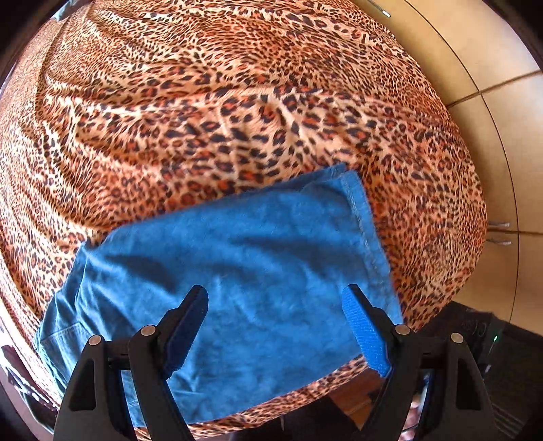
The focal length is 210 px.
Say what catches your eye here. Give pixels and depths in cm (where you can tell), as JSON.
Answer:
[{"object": "leopard-print bed cover", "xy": [217, 112]}, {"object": "blue denim pants", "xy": [244, 267], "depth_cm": 19.6}]

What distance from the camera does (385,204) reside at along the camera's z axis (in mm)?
260

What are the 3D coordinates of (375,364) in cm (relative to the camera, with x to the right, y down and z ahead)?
(4.2, 5.5, 6.5)

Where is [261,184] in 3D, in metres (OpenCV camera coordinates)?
(-0.013, -0.049, 0.223)

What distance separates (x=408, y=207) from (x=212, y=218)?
0.28 metres

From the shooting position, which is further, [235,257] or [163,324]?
[235,257]

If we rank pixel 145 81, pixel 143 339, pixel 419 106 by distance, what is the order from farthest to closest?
pixel 419 106 > pixel 145 81 > pixel 143 339

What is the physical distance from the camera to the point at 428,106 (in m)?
0.28

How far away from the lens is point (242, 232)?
19.9 centimetres

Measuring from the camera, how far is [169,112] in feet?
0.67

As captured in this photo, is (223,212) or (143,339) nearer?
(143,339)

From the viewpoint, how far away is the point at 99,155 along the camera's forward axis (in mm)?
186

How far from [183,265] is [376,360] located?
0.18 m

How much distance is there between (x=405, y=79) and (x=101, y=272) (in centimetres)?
58.4

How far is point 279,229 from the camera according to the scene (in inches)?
8.06

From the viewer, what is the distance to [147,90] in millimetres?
198

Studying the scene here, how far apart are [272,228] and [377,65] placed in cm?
36.3

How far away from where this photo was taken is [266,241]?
0.659ft
